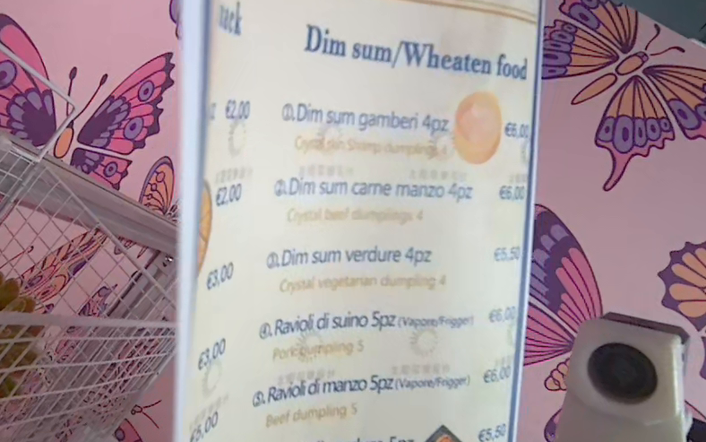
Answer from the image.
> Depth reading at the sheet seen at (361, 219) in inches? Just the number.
5.5
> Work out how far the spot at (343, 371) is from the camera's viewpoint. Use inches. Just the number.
5.6
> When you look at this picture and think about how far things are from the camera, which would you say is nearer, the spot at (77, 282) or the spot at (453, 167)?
spot at (453, 167)
